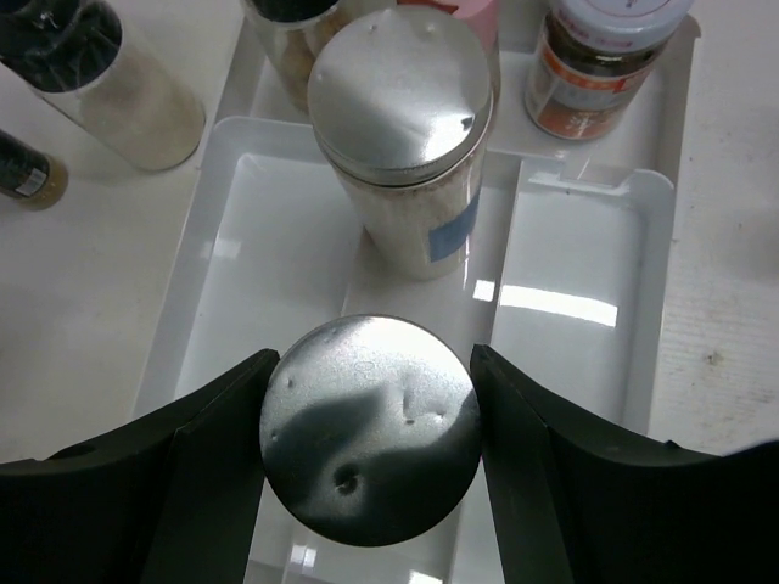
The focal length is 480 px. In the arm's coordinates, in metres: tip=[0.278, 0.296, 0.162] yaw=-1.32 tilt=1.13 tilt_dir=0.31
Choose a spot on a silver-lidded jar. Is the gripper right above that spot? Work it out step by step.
Silver-lidded jar: at (398, 85)
Where the gripper would land: (375, 358)
Error right in the image ≈ 0.011 m
Error up in the image ≈ 0.080 m
Image right, in the arm's axes = (cos(yaw), sin(yaw)) = (cos(-1.32), sin(-1.32)) = (0.248, -0.969)
Image up, in the arm's axes = (-sin(yaw), cos(yaw)) = (0.969, 0.248)
Move = error right × image right + error up × image up = 0.011 × (0.248, -0.969) + 0.080 × (0.969, 0.248) = (0.080, 0.009) m
New position = tip + move = (0.278, 0.296) + (0.080, 0.009) = (0.358, 0.305) m
Distance to move = √(0.080² + 0.009²) = 0.081 m
Lined up (within 0.02 m)? 0.081 ≥ 0.02, so no
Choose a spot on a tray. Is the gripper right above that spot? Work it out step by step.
Tray: at (558, 286)
Where the gripper would land: (375, 358)
Error right in the image ≈ 0.084 m
Error up in the image ≈ 0.056 m
Image right, in the arm's axes = (cos(yaw), sin(yaw)) = (cos(-1.32), sin(-1.32)) = (0.248, -0.969)
Image up, in the arm's axes = (-sin(yaw), cos(yaw)) = (0.969, 0.248)
Move = error right × image right + error up × image up = 0.084 × (0.248, -0.969) + 0.056 × (0.969, 0.248) = (0.075, -0.068) m
New position = tip + move = (0.278, 0.296) + (0.075, -0.068) = (0.353, 0.228) m
Distance to move = √(0.075² + (-0.068)²) = 0.101 m
Lined up (within 0.02 m)? 0.101 ≥ 0.02, so no
